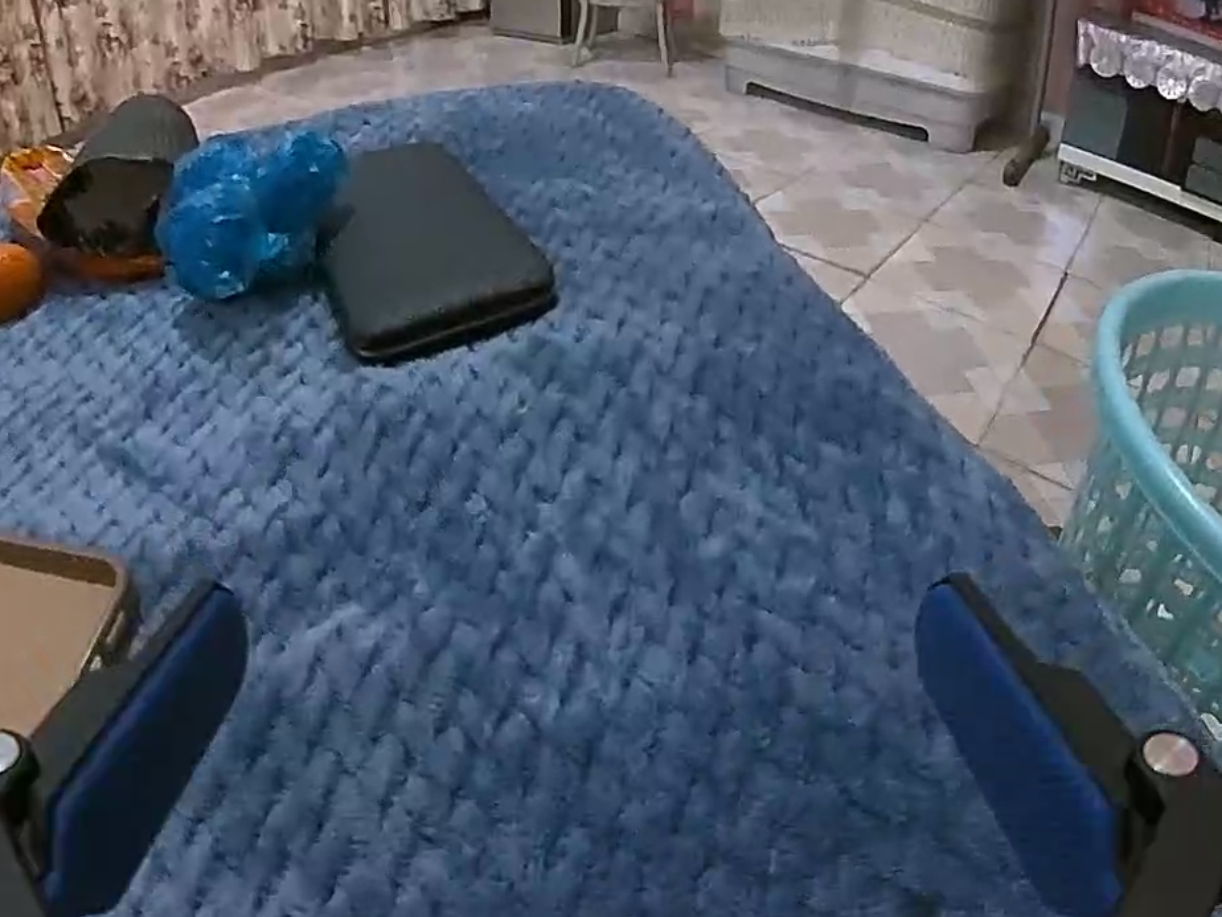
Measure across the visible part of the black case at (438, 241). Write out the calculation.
Actual size: about 7.9 cm
Edges: (323, 274), (512, 221)
Size in the image = sqrt((512 - 323)^2 + (274 - 221)^2) = 196 px
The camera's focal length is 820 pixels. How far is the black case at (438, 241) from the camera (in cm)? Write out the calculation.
Depth = focal length * actual size / size in the image = 820 * 7.9 / 196 = 33.1 cm
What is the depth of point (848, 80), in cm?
192.8
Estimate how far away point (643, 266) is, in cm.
32.3
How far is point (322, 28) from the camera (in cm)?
260.4
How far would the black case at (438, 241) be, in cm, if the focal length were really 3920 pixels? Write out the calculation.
Depth = focal length * actual size / size in the image = 3920 * 7.9 / 196 = 158.0 cm
